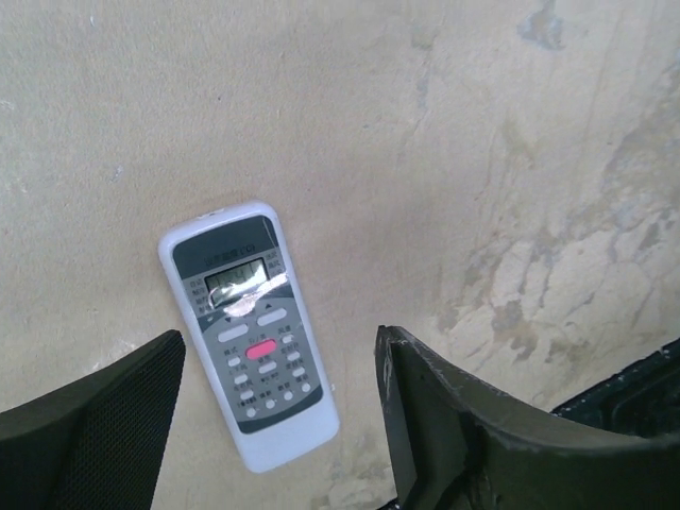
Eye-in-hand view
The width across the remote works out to 52mm.
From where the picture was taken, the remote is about 196mm away.
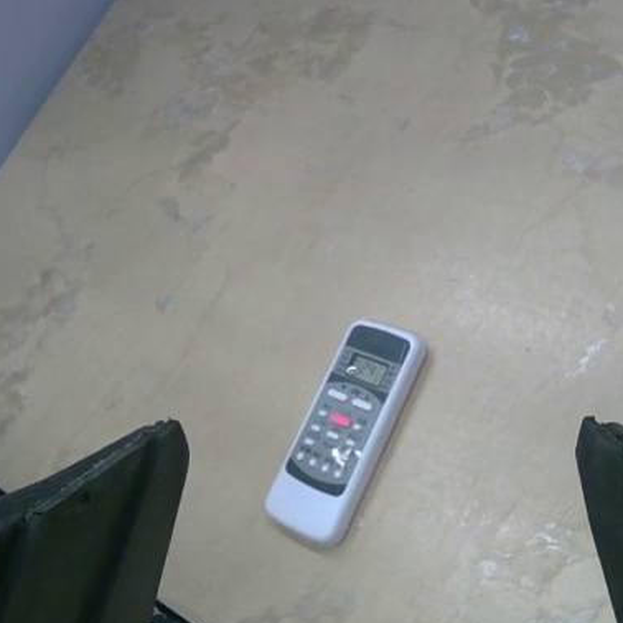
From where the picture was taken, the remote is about 432mm away.
